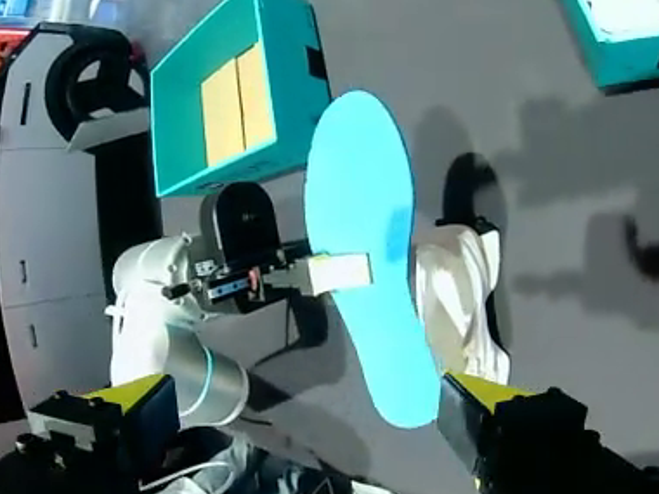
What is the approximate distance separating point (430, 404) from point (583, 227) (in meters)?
0.288

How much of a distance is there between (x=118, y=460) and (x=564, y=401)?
10.8 cm

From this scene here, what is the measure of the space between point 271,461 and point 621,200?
155.4 cm

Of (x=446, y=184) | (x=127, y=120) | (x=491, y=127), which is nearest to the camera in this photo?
(x=491, y=127)

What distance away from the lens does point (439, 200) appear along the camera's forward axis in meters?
0.482

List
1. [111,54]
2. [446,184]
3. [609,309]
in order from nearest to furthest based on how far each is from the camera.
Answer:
[609,309]
[446,184]
[111,54]

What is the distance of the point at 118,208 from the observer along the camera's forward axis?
2430 mm

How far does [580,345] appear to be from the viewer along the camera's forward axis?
374mm

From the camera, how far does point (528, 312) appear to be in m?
0.418

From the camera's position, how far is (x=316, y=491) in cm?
170.2

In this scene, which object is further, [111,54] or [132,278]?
[111,54]

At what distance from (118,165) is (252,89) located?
91.10 inches

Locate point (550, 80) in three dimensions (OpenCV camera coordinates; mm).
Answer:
(276, -203, 361)

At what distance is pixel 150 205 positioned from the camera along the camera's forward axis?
8.565 ft

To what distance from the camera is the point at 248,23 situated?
1.916ft

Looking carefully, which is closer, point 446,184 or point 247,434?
point 446,184

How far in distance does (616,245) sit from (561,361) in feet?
0.532

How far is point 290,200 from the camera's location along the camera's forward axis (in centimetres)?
65.5

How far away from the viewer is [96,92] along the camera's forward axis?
2.277 meters

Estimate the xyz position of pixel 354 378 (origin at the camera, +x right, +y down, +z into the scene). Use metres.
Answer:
(0.045, 0.225, 0.602)

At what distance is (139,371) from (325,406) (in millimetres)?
403

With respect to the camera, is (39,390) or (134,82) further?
(134,82)

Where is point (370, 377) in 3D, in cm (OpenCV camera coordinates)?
(3.3, 10.2, 27.6)
